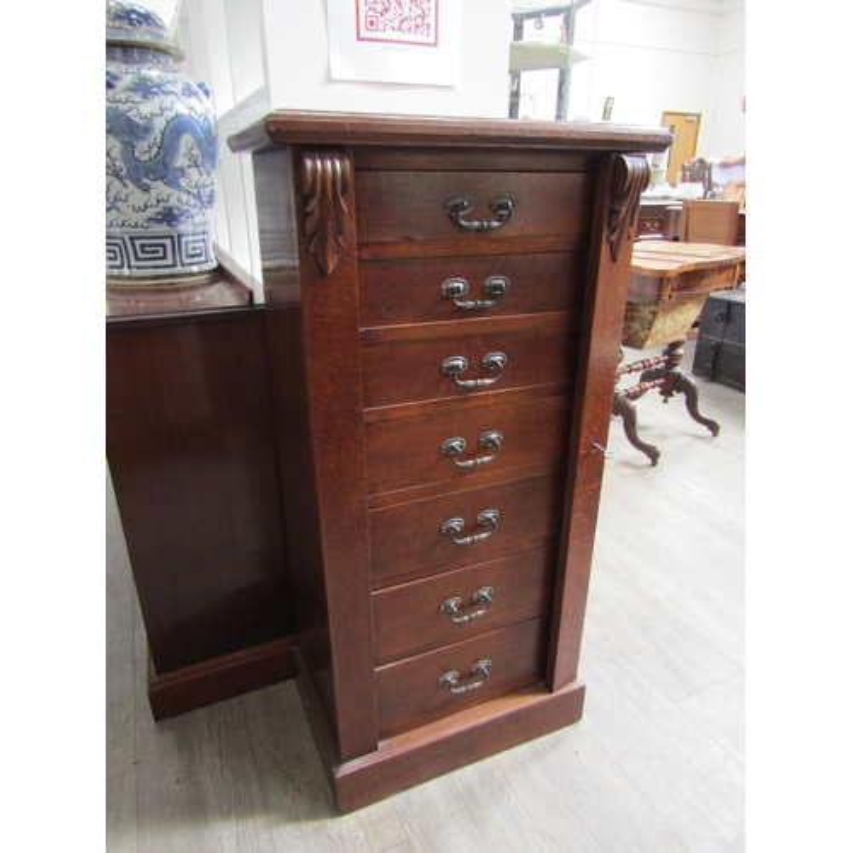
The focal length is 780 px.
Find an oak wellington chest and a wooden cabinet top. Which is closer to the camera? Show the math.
Oak wellington chest: at (439, 420), depth ≈ 133.7 cm
Wooden cabinet top: at (444, 132), depth ≈ 113.1 cm
Comparison: 113.1 < 133.7
Answer: wooden cabinet top
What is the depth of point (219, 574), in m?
1.692
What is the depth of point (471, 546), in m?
1.469
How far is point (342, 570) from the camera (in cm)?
136.1
